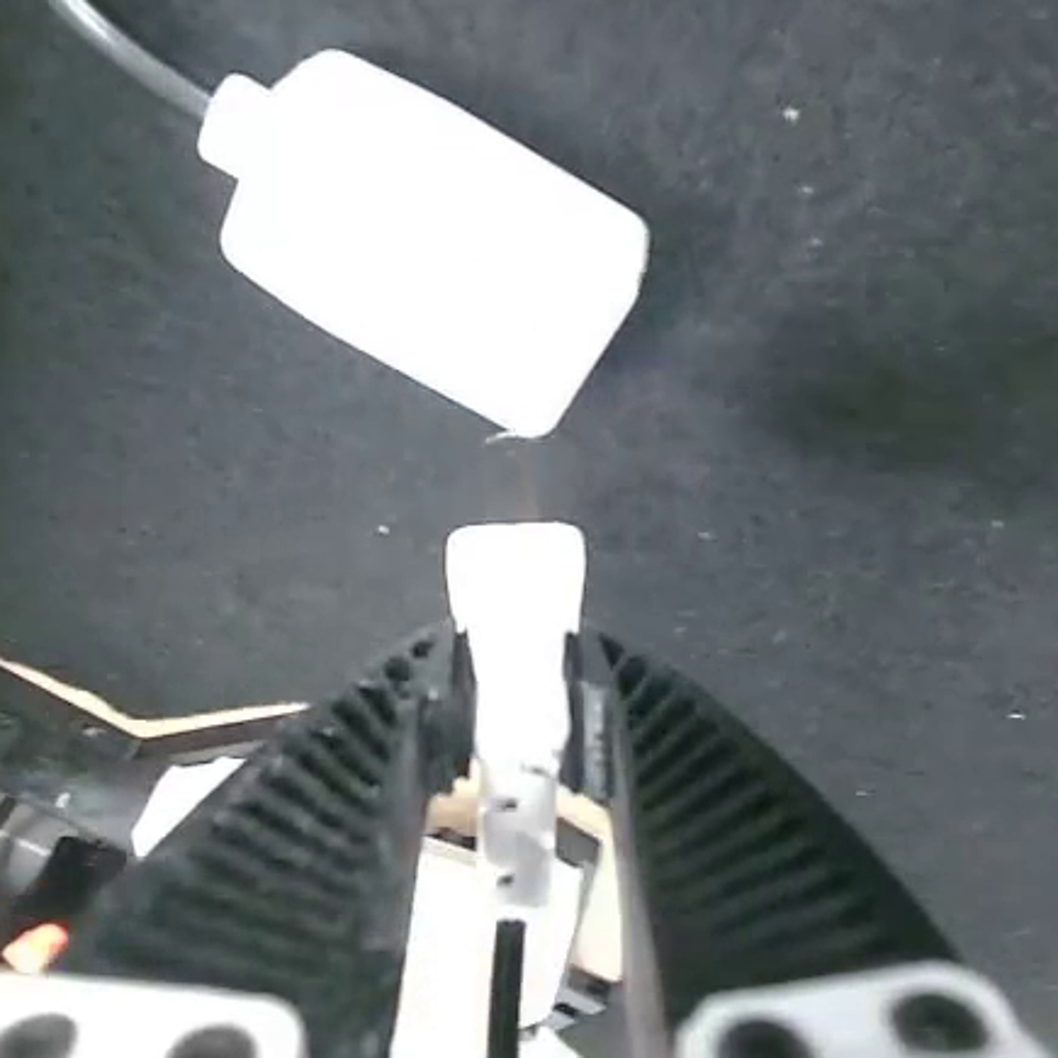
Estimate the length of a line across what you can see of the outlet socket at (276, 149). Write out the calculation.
Actual span ≈ 8.1 cm
Endpoints: (74, 28), (604, 346)
Apparent span = √((604 - 74)² + (346 - 28)²) = 618 px
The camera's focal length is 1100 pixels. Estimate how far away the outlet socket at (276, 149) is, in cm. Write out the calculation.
Distance = focal length × actual span / apparent span = 1100 × 8.1 / 618 = 14.4 cm
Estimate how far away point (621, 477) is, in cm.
17.8
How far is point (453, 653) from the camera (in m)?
0.12
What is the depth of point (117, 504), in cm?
19.7
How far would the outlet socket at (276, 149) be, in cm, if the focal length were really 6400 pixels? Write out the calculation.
Distance = focal length × actual span / apparent span = 6400 × 8.1 / 618 = 83.9 cm
